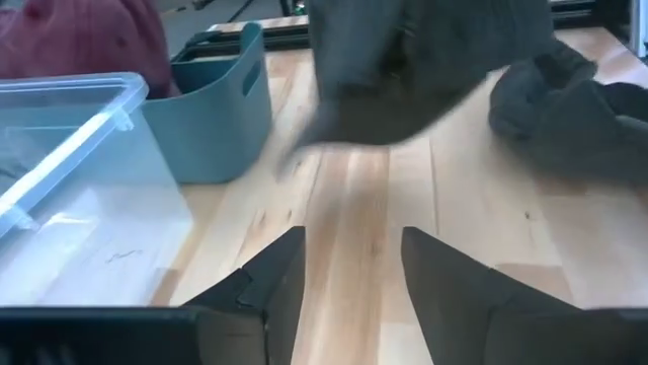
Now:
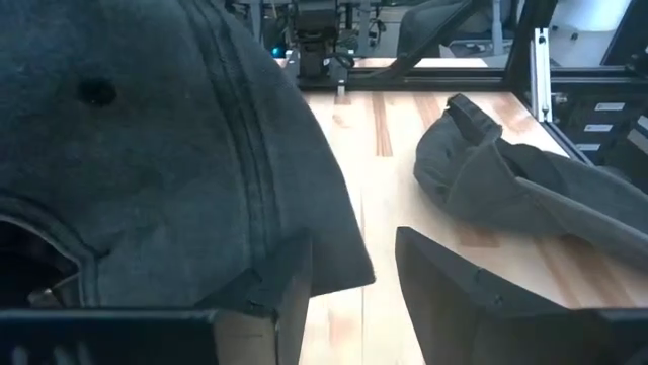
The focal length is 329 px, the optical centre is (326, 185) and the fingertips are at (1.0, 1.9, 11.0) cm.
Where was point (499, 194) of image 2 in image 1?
[596, 137]
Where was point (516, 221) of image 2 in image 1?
[613, 167]
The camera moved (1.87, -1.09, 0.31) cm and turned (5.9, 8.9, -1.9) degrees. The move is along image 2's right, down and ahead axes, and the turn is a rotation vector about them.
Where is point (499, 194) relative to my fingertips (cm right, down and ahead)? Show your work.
Same point in image 1: (596, 137)
Lens distortion: small, but the point shifts too little to triangulate reliably
Depth ~ 28.2 cm
Right of the camera ~ 15.0 cm
Down from the camera ~ 0.7 cm
From the fingertips = (right, down, depth) - fingertips = (15.0, 0.7, 28.2) - (1.0, 1.9, 11.0) = (14.0, -1.2, 17.2) cm
If I closed now, would that point be between the fingertips? no
